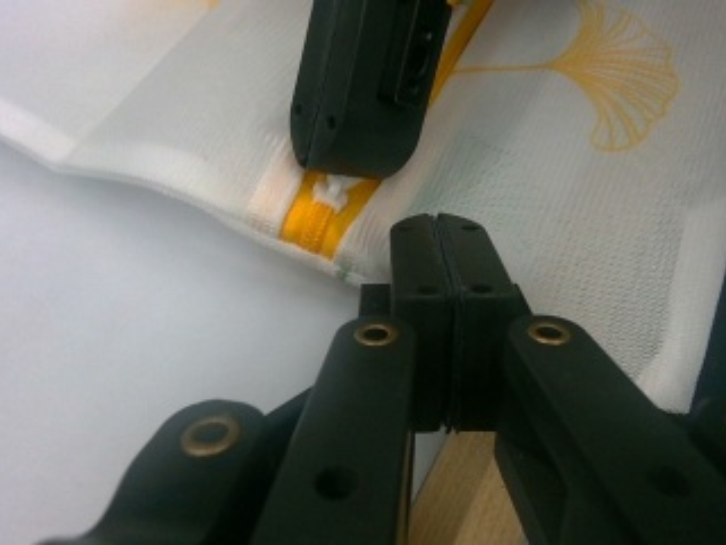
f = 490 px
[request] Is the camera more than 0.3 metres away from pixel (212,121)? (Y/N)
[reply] N
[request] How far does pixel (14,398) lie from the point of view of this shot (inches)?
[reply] Roughly 4.6 inches from the viewpoint.
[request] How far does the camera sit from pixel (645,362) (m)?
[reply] 0.095 metres from the camera.
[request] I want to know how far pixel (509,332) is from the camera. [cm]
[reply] It's 7.0 centimetres away.
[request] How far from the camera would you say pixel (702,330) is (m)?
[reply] Pixel (702,330) sits about 0.101 metres away.
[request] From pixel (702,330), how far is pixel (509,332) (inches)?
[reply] That's roughly 2.4 inches.
